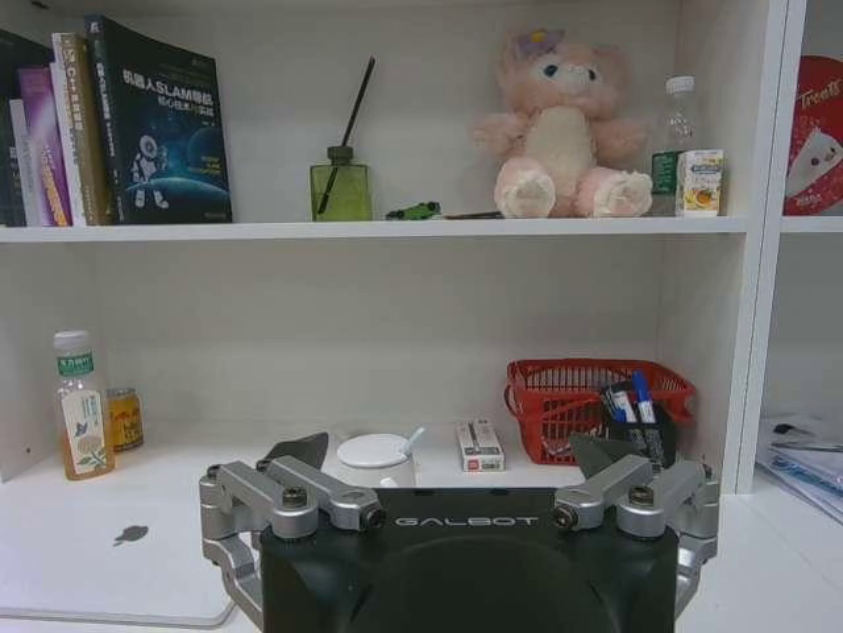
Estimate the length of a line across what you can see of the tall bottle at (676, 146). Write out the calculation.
Actual size ≈ 5.4 cm
Opposite edges: (654, 145), (698, 147)
Size in pixels = √((698 - 654)² + (147 - 145)²) = 44 px
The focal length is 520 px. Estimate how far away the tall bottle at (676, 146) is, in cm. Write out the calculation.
Distance from the camera = focal length · actual size / size in pixels = 520 · 5.4 / 44 = 63.8 cm
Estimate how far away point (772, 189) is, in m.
0.582
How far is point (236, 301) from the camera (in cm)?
88.6
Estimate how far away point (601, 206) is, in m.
0.640
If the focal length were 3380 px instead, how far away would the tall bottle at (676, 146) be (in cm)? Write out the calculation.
Distance from the camera = focal length · actual size / size in pixels = 3380 · 5.4 / 44 = 414.8 cm
